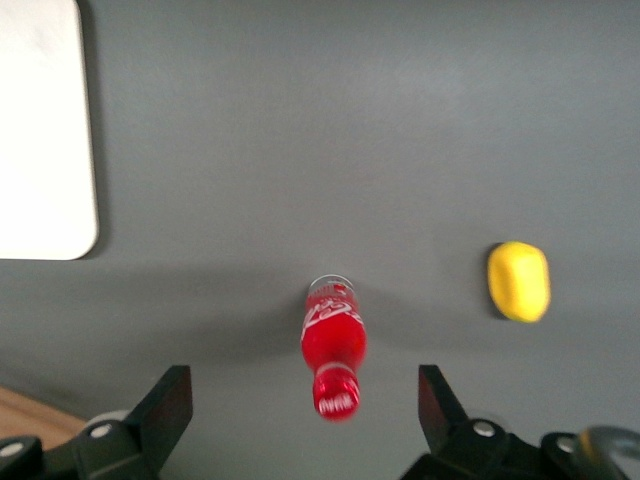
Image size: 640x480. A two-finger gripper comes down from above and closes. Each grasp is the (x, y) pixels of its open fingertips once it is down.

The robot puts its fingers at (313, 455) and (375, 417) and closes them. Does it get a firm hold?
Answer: No

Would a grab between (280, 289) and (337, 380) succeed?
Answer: No

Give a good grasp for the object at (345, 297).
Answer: [[280, 350], [390, 386]]

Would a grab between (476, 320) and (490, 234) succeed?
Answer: No

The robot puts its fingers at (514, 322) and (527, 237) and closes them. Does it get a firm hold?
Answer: Yes

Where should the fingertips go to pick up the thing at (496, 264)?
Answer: [[513, 322], [515, 235]]

